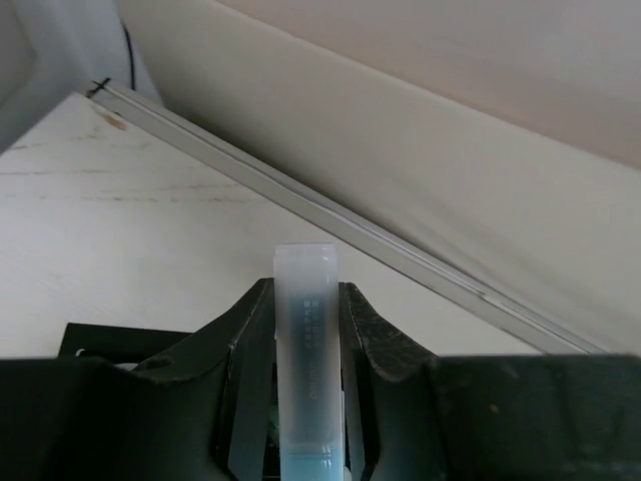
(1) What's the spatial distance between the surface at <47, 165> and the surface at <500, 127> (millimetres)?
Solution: 421 millimetres
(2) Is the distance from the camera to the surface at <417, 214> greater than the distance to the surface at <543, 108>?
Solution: Yep
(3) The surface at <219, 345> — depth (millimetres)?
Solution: 85 millimetres
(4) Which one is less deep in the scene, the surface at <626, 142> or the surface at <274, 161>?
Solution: The surface at <626, 142>
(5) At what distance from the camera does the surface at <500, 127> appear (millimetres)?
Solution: 285 millimetres
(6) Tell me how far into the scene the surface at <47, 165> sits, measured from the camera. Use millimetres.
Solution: 390 millimetres
